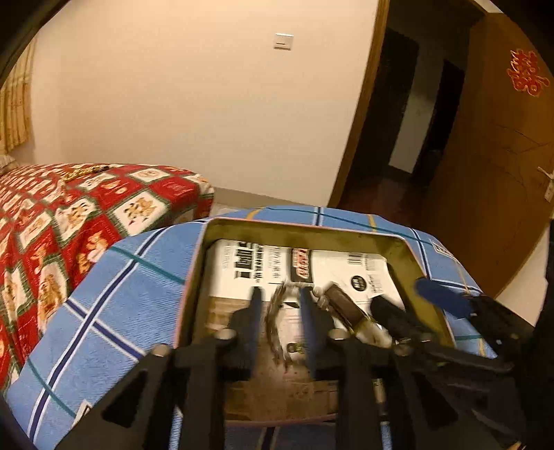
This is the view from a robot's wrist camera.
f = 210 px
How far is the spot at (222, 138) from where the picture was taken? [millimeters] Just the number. 1095
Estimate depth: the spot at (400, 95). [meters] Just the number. 1.944
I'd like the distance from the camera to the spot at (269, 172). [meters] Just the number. 1.222
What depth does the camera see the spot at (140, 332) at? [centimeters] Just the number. 12.6
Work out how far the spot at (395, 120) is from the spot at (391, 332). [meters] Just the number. 3.005
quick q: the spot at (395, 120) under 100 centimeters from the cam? nope
